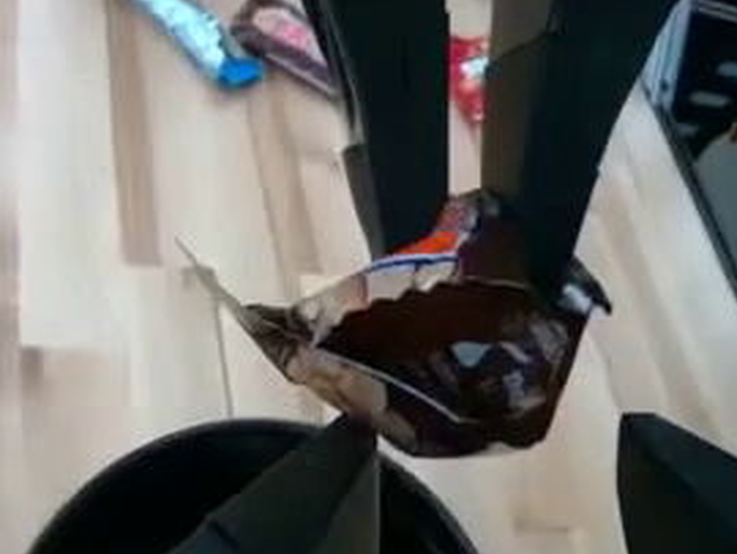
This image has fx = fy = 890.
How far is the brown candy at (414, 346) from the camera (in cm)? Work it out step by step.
Actual size: about 2.6 cm
Edge pixels: (393, 255), (441, 457)
Apparent size = sqrt((441 - 393)^2 + (457 - 255)^2) = 208 px
Depth = focal length * actual size / apparent size = 890 * 2.6 / 208 = 11.1 cm
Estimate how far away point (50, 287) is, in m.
0.387
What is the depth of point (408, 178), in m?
0.117
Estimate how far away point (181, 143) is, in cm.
46.0
